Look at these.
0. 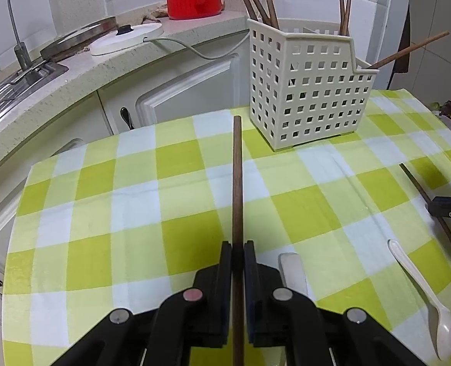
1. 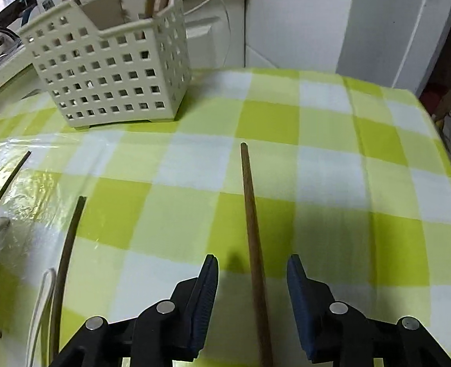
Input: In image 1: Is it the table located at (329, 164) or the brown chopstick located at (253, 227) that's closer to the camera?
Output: the brown chopstick
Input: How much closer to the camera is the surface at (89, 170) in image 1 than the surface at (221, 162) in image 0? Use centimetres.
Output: 7.2 cm
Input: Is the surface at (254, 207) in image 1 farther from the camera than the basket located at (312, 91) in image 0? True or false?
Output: false
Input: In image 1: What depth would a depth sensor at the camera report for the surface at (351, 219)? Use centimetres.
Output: 15.6 cm
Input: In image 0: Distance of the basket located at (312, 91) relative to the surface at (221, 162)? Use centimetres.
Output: 13.0 cm
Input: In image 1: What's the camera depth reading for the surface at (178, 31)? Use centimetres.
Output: 19.5 cm
